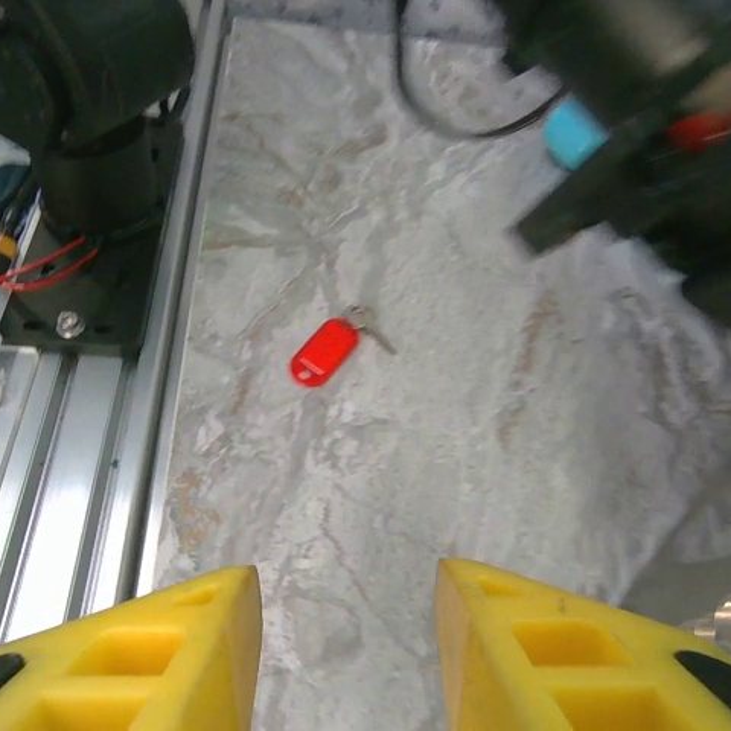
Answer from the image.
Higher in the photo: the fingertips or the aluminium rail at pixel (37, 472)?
The aluminium rail at pixel (37, 472).

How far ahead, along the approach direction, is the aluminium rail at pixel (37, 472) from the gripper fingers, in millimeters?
152 mm.

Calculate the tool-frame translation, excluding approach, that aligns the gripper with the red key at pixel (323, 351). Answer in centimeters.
1.1 cm to the left and 5.7 cm down.

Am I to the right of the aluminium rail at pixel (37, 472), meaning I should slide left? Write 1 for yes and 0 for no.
1

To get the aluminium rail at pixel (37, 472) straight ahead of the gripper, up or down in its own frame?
Down.

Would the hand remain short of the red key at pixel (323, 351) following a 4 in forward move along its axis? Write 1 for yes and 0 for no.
1

